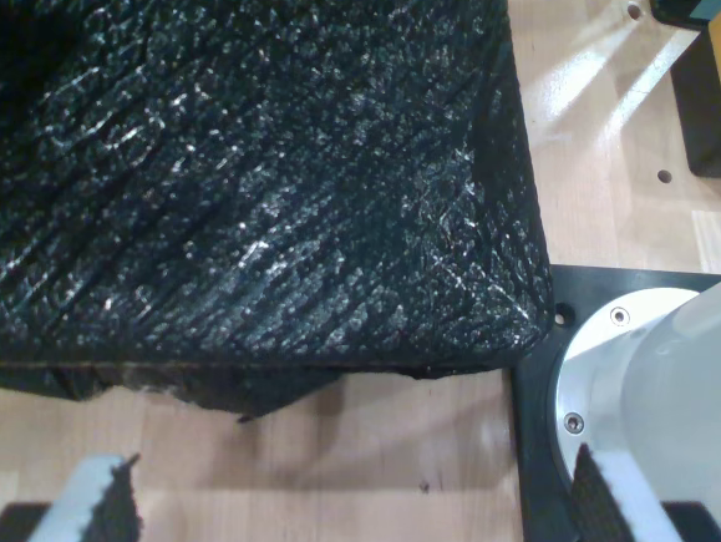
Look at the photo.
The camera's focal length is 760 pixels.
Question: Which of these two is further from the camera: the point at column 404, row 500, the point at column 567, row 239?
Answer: The point at column 567, row 239.

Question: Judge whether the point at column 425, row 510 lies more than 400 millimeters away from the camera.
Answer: No.

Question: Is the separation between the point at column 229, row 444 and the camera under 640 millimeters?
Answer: Yes.

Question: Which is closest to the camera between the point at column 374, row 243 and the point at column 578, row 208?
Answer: The point at column 374, row 243.

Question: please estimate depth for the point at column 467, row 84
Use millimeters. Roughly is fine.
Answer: 267 millimeters.

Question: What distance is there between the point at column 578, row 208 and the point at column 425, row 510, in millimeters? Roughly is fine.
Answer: 162 millimeters.

